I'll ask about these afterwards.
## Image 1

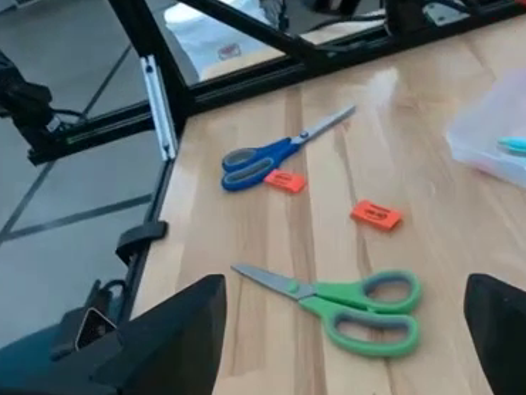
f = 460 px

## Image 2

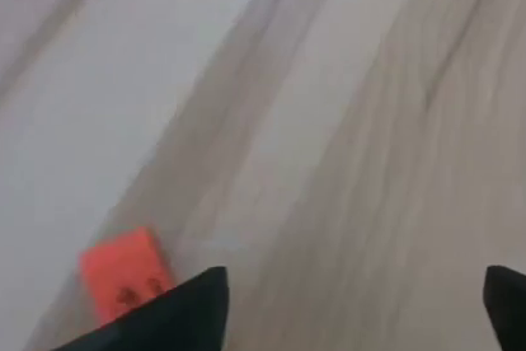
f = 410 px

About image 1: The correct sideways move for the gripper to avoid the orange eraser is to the left.
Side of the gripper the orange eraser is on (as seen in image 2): left
